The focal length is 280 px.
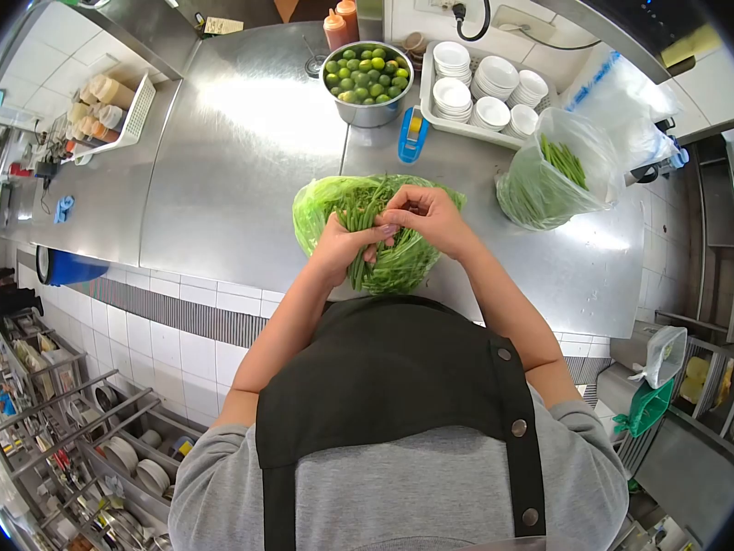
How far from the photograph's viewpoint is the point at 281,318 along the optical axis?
0.37 metres

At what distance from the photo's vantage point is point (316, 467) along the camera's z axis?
0.530ft

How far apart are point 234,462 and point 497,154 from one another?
689mm

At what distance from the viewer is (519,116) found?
1.454 feet

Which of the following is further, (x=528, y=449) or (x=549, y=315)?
(x=549, y=315)

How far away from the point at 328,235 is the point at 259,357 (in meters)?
0.20

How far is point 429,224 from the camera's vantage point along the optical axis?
0.36 metres

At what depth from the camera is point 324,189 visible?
534 millimetres

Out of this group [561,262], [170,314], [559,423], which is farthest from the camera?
[170,314]

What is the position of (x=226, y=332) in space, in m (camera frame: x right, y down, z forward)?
(-0.845, 0.341, 1.522)

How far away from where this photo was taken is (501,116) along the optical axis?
0.48 m

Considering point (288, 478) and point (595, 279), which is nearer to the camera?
point (288, 478)

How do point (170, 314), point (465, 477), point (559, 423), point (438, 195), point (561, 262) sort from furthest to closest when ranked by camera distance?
point (170, 314) → point (561, 262) → point (438, 195) → point (559, 423) → point (465, 477)

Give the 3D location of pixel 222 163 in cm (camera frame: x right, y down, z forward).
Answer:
(-34.2, -26.9, 56.9)

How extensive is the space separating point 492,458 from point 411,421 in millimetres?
70

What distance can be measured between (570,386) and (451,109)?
1.718 feet

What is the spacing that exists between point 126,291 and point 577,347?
123.73 inches

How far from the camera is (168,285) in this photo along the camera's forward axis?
1.49 meters

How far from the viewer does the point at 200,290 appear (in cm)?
147.6

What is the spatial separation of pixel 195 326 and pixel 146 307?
18.53 inches

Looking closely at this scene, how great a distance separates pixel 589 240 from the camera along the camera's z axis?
21.45 inches

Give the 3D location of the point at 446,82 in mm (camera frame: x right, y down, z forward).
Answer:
(160, -388, 453)

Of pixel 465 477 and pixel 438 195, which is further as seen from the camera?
pixel 438 195
